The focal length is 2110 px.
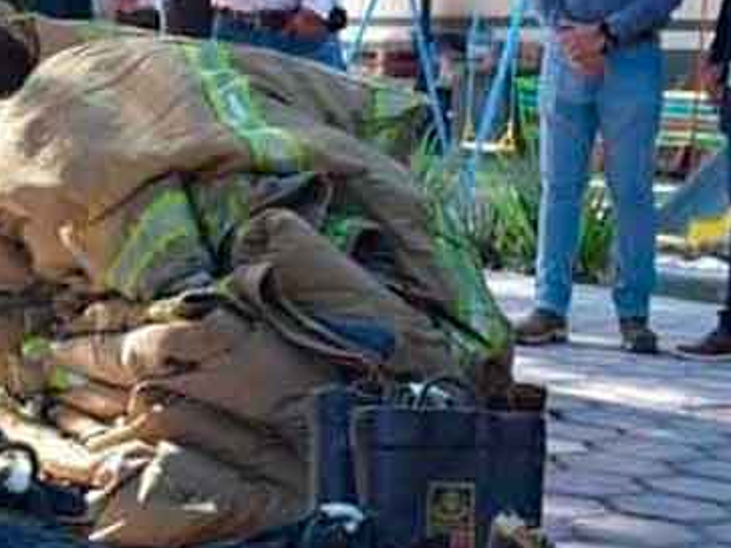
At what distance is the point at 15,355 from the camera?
4.60m

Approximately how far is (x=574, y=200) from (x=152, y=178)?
11.8 ft

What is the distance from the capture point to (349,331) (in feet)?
13.3

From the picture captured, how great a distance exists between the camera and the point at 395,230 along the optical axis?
4512 mm

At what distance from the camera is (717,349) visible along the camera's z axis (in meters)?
7.76

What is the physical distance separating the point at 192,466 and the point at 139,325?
1.26 feet

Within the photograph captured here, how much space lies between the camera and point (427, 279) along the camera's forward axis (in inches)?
176

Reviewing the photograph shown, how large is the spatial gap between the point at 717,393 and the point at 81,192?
3081 millimetres

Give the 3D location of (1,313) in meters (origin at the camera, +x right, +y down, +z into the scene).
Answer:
(-0.81, 0.09, 4.67)

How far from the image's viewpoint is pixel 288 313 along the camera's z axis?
13.2 feet

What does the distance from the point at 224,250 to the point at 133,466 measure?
547 millimetres

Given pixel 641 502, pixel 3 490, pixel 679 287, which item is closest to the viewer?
pixel 3 490

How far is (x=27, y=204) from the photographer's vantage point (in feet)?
14.3

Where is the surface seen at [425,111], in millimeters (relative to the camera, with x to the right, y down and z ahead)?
(149, -402, 5262)

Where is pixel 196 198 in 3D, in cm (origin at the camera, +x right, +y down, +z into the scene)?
(-35, -16, 434)

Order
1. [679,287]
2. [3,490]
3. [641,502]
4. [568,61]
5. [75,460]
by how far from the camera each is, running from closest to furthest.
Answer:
[3,490] < [75,460] < [641,502] < [568,61] < [679,287]

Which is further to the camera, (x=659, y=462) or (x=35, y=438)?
(x=659, y=462)

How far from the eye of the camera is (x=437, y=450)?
3260 mm

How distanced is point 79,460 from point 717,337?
4.11 metres

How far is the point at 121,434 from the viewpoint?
4.12 metres

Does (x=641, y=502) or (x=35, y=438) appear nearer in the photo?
(x=35, y=438)

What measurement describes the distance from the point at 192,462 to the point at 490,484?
0.83 metres

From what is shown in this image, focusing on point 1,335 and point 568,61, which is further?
point 568,61
